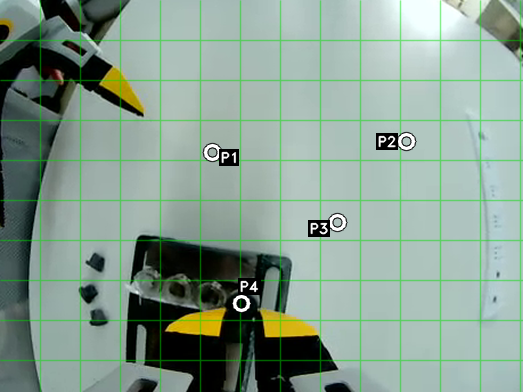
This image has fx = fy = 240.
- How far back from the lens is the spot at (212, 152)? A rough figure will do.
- 22 centimetres
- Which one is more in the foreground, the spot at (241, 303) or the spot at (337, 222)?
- the spot at (241, 303)
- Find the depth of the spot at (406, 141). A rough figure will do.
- 24 centimetres
